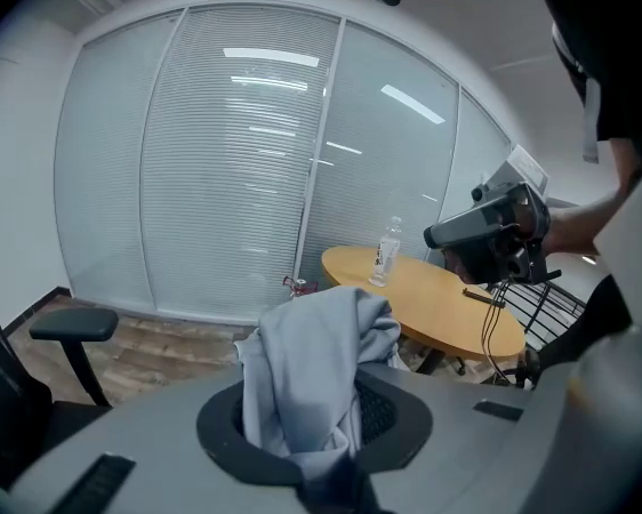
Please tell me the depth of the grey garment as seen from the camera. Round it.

4 inches

